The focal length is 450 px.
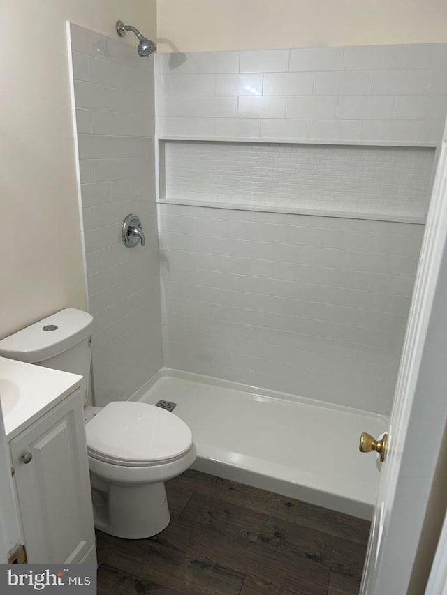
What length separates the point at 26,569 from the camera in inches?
33.0

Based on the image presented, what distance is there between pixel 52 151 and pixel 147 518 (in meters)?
1.54

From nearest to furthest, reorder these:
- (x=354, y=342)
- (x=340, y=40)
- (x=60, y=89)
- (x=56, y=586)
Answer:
(x=56, y=586), (x=60, y=89), (x=340, y=40), (x=354, y=342)

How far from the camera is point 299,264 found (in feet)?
8.27

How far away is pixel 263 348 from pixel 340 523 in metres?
1.07

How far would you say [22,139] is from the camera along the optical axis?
5.47 ft

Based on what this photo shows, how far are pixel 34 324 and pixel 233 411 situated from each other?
1.33 metres

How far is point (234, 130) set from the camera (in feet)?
7.95

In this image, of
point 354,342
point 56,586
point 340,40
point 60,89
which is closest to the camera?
point 56,586

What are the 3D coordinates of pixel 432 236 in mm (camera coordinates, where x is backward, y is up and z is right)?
(-770, 103, 356)

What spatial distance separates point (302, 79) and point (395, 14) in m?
0.48

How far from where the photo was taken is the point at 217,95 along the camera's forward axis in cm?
239

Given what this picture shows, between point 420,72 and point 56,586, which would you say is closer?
point 56,586

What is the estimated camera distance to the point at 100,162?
211cm

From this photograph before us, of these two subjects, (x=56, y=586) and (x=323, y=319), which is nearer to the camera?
(x=56, y=586)

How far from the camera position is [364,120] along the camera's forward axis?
7.18 ft

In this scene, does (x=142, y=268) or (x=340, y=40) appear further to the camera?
(x=142, y=268)

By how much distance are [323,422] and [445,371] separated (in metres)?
2.15

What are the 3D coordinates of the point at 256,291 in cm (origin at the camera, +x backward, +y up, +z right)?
(-266, 3, 20)

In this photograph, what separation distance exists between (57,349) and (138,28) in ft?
5.38

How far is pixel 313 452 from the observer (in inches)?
93.3

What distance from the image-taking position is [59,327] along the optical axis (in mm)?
1798

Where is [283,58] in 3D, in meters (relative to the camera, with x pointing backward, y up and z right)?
(-2.23, 1.18, 0.30)
